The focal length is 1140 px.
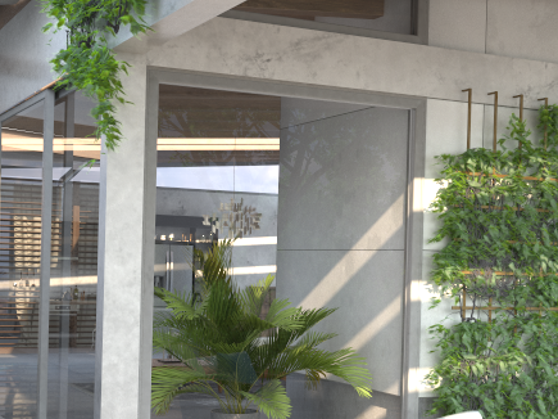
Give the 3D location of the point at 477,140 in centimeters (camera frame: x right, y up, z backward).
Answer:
(130, 45, -739)

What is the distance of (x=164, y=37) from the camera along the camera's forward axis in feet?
19.6

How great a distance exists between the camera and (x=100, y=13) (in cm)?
644

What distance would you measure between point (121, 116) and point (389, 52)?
69.1 inches

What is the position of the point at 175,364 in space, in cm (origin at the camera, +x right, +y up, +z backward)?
(-59, -88, -655)

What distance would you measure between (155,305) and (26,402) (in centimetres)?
217

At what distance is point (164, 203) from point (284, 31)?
1.25 m

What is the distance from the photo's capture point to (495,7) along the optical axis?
7.47m

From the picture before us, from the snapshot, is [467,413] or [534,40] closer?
[467,413]

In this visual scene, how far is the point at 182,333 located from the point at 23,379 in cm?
222

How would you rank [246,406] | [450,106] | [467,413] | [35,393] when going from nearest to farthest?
[467,413]
[246,406]
[450,106]
[35,393]

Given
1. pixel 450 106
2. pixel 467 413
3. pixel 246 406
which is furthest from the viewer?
pixel 450 106

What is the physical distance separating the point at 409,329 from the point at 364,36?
1.84 m

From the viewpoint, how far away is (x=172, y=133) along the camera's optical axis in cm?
660

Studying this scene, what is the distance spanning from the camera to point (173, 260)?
6.57 meters

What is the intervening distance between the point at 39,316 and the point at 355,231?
2353 millimetres

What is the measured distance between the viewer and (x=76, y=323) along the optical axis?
23.9 ft

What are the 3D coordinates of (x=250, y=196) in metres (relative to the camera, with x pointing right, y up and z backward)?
(-0.16, 0.08, -6.77)

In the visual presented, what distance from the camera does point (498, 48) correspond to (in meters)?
7.47

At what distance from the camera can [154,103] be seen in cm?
652

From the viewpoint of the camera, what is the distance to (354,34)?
703 centimetres

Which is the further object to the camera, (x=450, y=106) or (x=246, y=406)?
(x=450, y=106)

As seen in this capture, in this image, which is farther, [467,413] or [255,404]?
[255,404]
